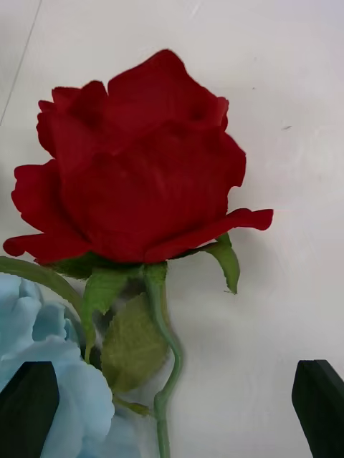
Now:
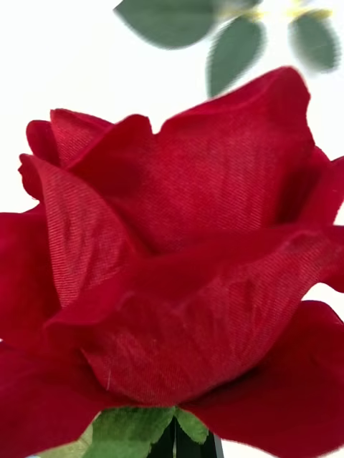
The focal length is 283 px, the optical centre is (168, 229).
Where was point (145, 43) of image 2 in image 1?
out of view
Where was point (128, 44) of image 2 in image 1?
out of view
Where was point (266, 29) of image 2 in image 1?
out of view
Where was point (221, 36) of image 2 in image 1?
out of view
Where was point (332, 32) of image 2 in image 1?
out of view
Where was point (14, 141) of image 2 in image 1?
out of view
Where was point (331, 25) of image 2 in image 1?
out of view
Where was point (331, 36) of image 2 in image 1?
out of view
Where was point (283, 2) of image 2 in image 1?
out of view
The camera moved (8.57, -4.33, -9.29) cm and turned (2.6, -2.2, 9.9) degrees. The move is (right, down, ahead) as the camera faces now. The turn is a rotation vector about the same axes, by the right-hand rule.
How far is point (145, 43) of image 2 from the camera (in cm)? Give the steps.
Same point in image 1: out of view, so can't triangulate
Depth by eye: about 21.1 cm
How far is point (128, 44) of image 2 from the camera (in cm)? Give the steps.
Same point in image 1: out of view, so can't triangulate
Depth by eye: about 21.3 cm
